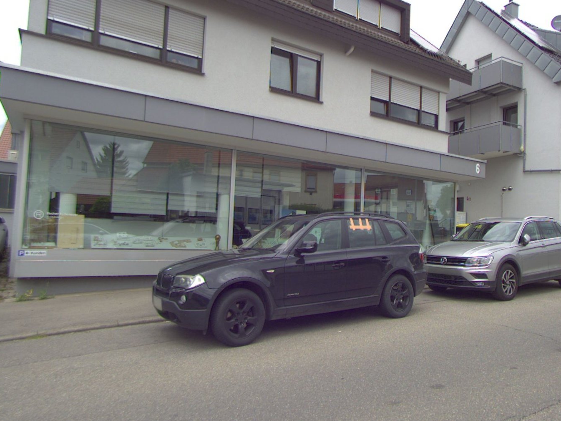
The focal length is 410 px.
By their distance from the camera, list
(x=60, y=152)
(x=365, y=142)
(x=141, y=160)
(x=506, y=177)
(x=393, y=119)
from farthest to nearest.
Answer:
(x=506, y=177) > (x=393, y=119) > (x=365, y=142) > (x=141, y=160) > (x=60, y=152)

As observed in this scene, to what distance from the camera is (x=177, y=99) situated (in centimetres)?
847

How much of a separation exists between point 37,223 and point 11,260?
94cm

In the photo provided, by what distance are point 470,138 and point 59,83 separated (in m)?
17.0

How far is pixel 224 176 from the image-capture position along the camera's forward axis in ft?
34.4

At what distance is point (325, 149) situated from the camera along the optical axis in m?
10.2

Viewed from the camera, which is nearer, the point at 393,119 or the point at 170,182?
the point at 170,182

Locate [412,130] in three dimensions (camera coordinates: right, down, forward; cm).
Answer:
(445, -260, 1357)

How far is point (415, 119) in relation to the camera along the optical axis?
45.4 ft

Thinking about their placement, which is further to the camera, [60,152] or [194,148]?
[194,148]

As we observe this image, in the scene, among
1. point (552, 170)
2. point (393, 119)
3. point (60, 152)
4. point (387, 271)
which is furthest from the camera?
point (552, 170)

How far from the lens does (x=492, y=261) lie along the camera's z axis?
302 inches

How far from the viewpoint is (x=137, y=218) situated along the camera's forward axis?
1015 centimetres

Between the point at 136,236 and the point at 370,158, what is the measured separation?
6.23 metres

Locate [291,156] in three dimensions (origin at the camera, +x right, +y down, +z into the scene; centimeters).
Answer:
(32, -141, 1104)

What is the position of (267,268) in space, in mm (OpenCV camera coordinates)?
(-154, 729, 5418)

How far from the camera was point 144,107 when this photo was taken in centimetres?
814

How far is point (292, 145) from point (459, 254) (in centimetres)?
448

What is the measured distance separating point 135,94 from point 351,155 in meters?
5.44

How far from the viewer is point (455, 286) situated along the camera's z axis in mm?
9070

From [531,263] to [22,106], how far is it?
34.2ft

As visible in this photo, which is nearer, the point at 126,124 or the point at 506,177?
the point at 126,124

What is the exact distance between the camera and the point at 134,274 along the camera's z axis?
362 inches
